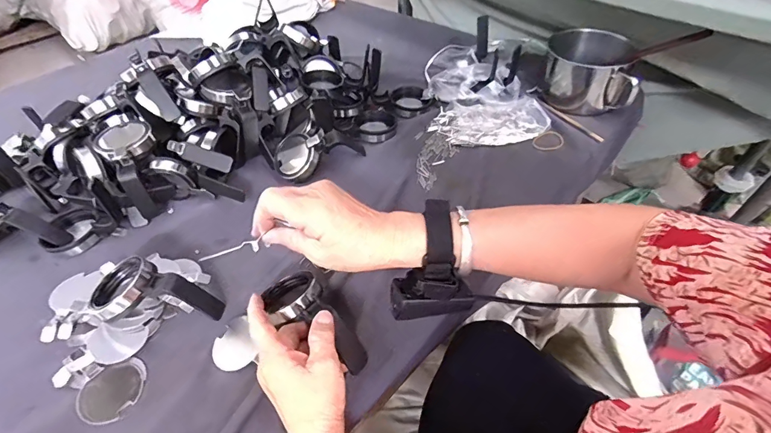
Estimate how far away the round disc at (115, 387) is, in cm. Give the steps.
Edge pixels: (83, 421), (143, 361)
Real span: about 8.4 cm
Span in the image = sqrt((143 - 83)^2 + (421 - 361)^2) = 85 px
Focal length: about 400 px
Distance from the camera = focal length * real span / span in the image = 400 * 8.4 / 85 = 39.5 cm
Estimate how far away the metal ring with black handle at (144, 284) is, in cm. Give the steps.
Edge pixels: (87, 306), (225, 304)
Real span: about 14.7 cm
Span in the image = sqrt((225 - 87)^2 + (306 - 304)^2) = 138 px
Distance from the camera = focal length * real span / span in the image = 400 * 14.7 / 138 = 42.6 cm
